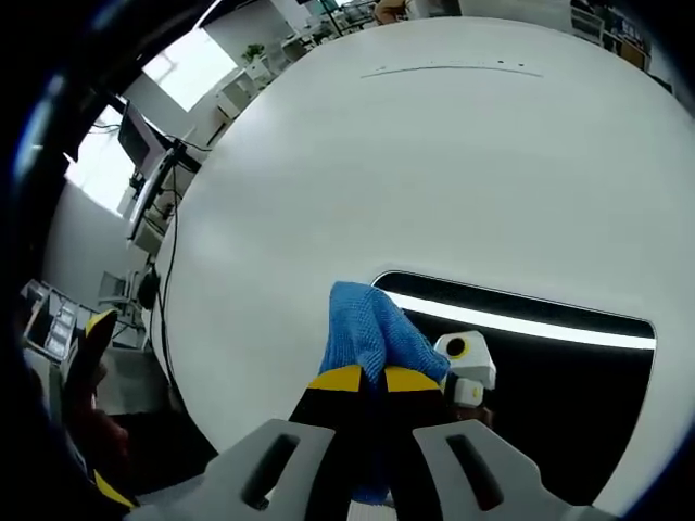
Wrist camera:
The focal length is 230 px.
Query: Work out how far the surface at (262,366) is from the camera's viewpoint. Reply in plain English.
Result: It's 0.166 metres away.
Query: Hey, which is nearer the camera, the surface at (354,214) or the surface at (536,268)? Reply in plain English.
Result: The surface at (536,268) sits closer.
Query: How far apart are the surface at (225,152) and the surface at (185,347) in real space, point to point? Reply in plain English.
Result: It's about 0.412 metres.
Query: Estimate the depth separation of the surface at (225,152) relative to the surface at (311,270). Reply in plain English.
Result: Approximately 0.225 metres.
Query: Distance between the surface at (311,270) and the surface at (354,214) please
Reply in plain English.
Result: roughly 0.057 metres
Query: What depth would a depth sensor at the camera report for the surface at (475,301)? Reply in plain English.
Result: Close to 0.122 metres.
Query: Not the pixel distance, the real one: how far is the surface at (262,366) from the surface at (475,301)? Reply in plain English.
Result: Estimated: 0.170 metres.
Query: The surface at (185,347) is how far from the camera? Reply in plain English.
Result: Around 0.225 metres.
